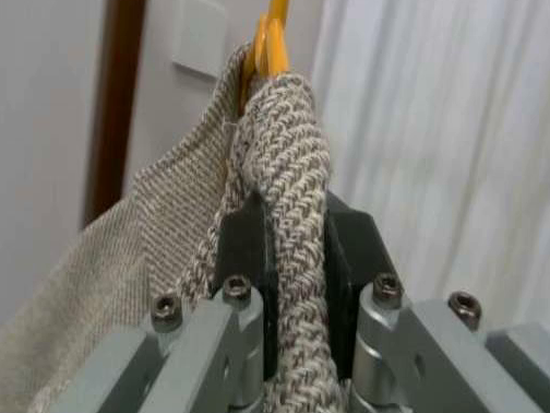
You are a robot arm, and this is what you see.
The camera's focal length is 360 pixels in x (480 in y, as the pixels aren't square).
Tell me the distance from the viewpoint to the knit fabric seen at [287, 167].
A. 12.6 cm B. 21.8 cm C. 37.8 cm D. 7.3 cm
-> A
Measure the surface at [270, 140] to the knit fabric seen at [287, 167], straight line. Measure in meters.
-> 0.011 m
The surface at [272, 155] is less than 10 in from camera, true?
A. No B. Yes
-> B
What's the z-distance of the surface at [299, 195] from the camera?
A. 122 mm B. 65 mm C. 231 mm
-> A
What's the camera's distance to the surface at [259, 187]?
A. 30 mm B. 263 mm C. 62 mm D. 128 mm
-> D
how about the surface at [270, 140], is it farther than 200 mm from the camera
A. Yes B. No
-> B
